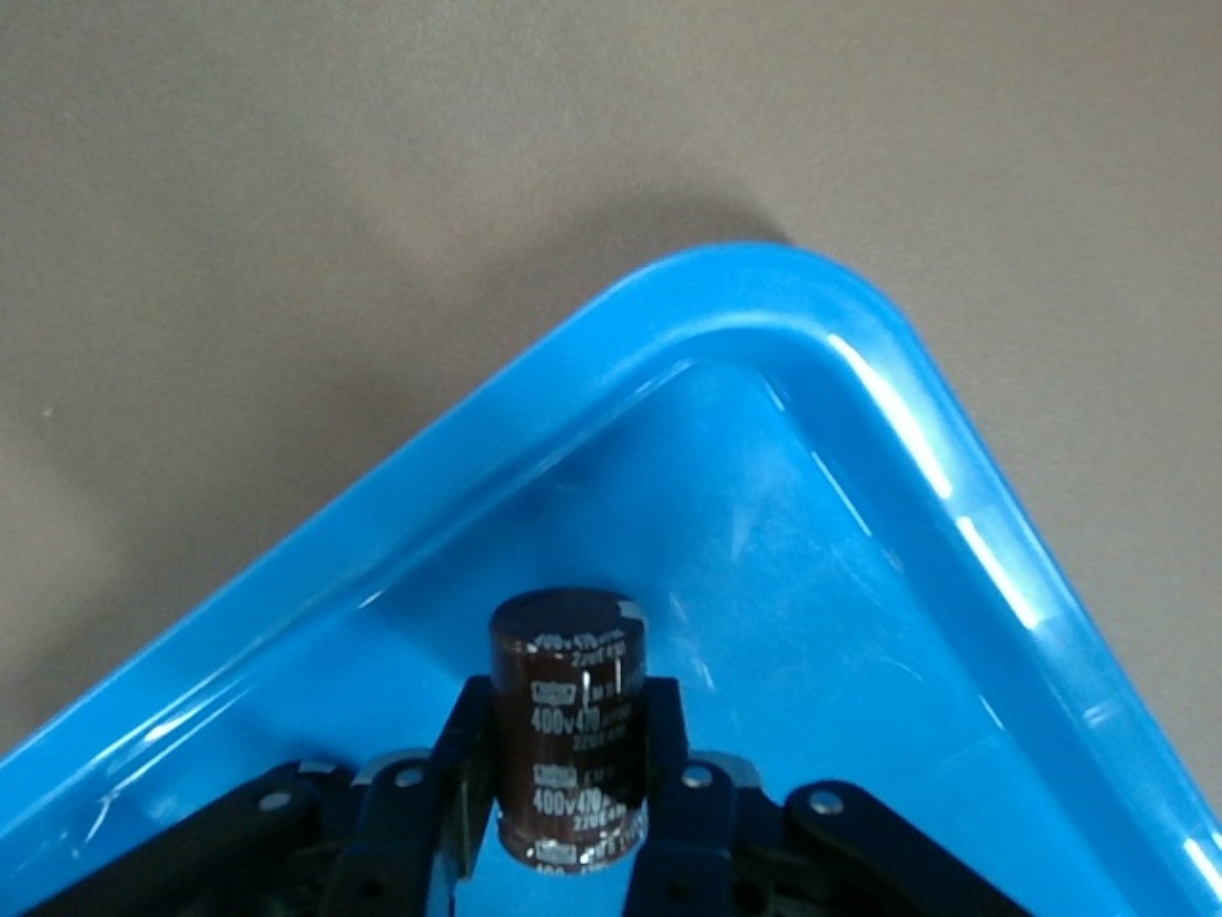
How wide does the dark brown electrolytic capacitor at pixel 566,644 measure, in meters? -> A grasp on the dark brown electrolytic capacitor at pixel 566,644 requires a jaw opening of about 0.027 m.
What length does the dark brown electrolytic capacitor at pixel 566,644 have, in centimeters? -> Along its longest axis, the dark brown electrolytic capacitor at pixel 566,644 measures 5.2 cm.
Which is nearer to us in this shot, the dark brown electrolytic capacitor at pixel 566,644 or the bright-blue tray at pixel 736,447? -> Of the dark brown electrolytic capacitor at pixel 566,644 and the bright-blue tray at pixel 736,447, the lower depth value goes to the dark brown electrolytic capacitor.
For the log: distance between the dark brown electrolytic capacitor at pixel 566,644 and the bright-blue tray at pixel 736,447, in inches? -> The straight-line distance between the dark brown electrolytic capacitor at pixel 566,644 and the bright-blue tray at pixel 736,447 is 2.2 in.
